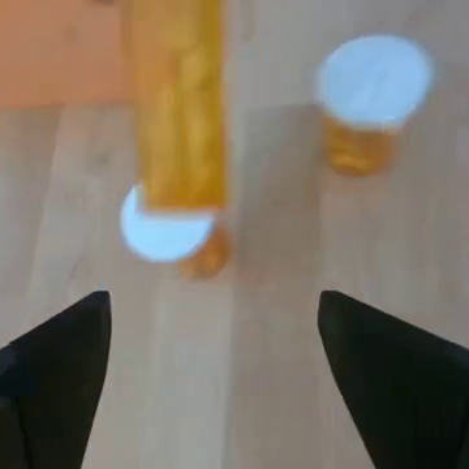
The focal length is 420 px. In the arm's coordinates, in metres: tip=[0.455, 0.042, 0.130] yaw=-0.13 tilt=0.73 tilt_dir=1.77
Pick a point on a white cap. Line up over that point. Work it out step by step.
White cap: at (377, 71)
Going straight down, the gripper lands at: (267, 351)
Offset right in the picture ≈ 0.063 m
Offset up in the picture ≈ 0.112 m
Picture right, in the arm's axes = (cos(yaw), sin(yaw)) = (cos(-0.13), sin(-0.13)) = (0.992, -0.130)
Picture up, in the arm's axes = (-sin(yaw), cos(yaw)) = (0.130, 0.992)
Move = offset right × picture right + offset up × picture up = 0.063 × (0.992, -0.130) + 0.112 × (0.130, 0.992) = (0.077, 0.103) m
Target = tip + move = (0.455, 0.042) + (0.077, 0.103) = (0.532, 0.145) m
Length of the move = √(0.077² + 0.103²) = 0.129 m
Lined up before moving (within 0.02 m)? 0.129 ≥ 0.02, so no
